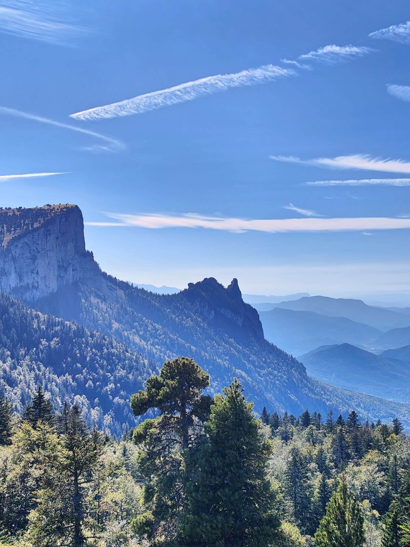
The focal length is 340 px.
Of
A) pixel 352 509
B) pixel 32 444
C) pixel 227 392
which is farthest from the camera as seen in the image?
pixel 32 444

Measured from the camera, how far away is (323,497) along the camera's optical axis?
165ft

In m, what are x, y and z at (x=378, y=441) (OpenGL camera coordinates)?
(40.46, -39.18, -79.56)

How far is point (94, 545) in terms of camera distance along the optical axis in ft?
67.6

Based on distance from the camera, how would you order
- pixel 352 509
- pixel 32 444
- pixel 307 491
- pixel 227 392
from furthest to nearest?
pixel 307 491
pixel 32 444
pixel 227 392
pixel 352 509

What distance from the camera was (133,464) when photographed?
69.9 m

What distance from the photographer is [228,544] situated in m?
22.5

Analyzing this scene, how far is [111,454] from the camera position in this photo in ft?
186

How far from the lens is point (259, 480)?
2416cm

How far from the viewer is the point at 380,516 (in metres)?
46.7

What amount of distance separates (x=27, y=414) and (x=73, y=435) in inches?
1123

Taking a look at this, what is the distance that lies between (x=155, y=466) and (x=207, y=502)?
4.89m

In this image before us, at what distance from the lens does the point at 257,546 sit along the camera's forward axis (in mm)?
22594

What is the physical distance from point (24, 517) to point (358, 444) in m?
74.2

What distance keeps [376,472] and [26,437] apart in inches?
2188

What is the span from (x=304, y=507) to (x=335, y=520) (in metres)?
40.6

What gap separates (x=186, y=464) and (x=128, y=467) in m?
56.2

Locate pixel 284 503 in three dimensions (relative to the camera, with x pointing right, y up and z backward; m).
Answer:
(11.55, -33.59, -49.88)

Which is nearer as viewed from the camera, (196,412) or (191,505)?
(191,505)

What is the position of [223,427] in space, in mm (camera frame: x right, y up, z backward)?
(1338, -11083, -24547)

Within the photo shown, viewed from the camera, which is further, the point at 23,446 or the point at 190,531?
the point at 23,446

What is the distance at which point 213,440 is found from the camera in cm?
2488
